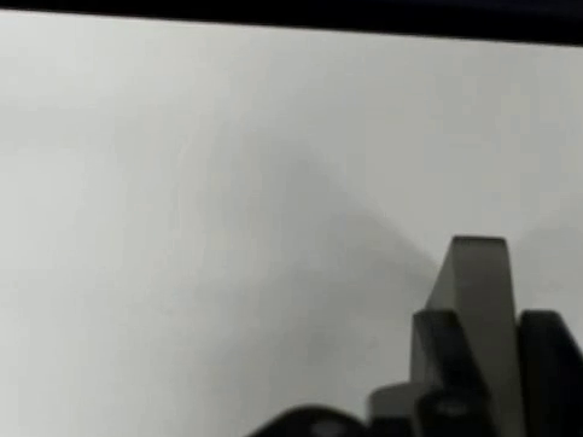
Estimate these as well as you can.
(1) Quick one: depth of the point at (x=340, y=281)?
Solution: Approximately 20.7 centimeters.
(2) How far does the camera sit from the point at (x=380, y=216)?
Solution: The point at (x=380, y=216) sits about 21.6 centimeters away.
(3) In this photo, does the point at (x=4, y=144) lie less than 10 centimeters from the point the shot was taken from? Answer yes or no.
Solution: No.
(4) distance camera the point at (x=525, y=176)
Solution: It's about 22.3 centimeters away.
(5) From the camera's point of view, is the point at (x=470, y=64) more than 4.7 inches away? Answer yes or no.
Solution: Yes.
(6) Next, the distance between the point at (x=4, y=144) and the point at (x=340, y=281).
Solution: Best guess: 9.0 centimeters.
